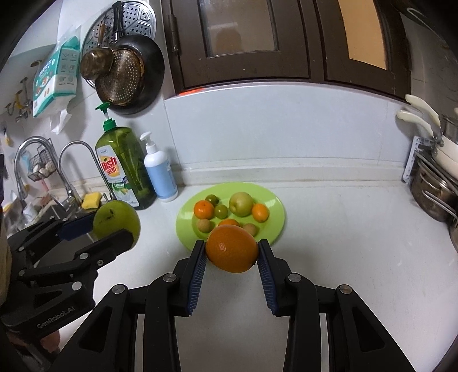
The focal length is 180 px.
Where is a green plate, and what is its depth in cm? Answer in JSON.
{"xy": [188, 233], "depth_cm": 33.3}
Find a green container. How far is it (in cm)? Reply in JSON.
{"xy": [118, 149], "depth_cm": 33.1}
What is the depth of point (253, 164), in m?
0.452
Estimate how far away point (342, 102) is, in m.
0.315
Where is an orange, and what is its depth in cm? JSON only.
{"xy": [231, 248], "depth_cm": 10.5}
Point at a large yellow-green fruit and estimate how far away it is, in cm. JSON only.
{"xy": [115, 216], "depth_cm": 12.6}
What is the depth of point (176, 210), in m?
0.418
